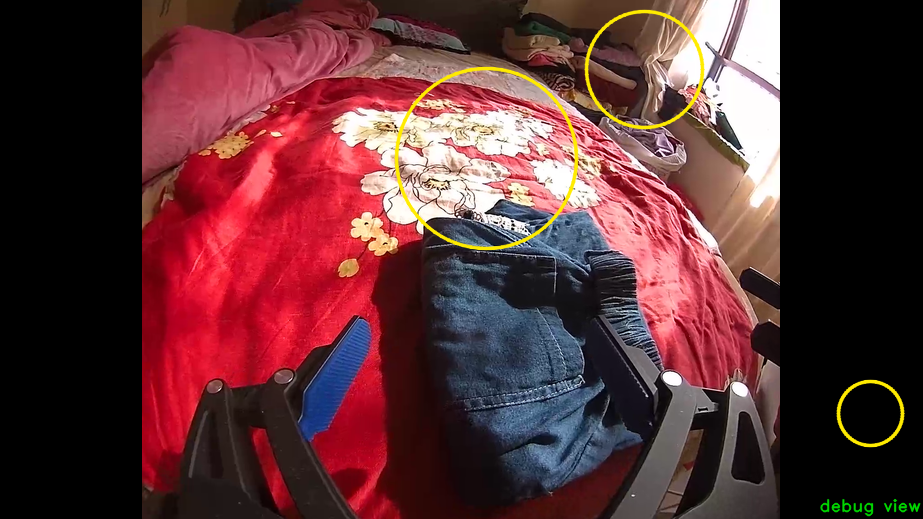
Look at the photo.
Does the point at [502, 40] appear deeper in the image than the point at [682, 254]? Yep.
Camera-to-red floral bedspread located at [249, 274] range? 16.8 cm.
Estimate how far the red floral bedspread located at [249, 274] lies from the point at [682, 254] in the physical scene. 51.4 cm.
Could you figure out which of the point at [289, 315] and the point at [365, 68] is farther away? The point at [365, 68].
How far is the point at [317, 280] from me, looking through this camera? 18.2 cm.
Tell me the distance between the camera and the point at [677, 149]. 117.4 cm.
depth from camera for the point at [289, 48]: 39.2 cm.
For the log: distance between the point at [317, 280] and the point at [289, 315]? 3.4 cm.
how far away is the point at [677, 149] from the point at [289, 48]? 184.1 cm.
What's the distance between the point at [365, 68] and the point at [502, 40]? 141.4 cm.
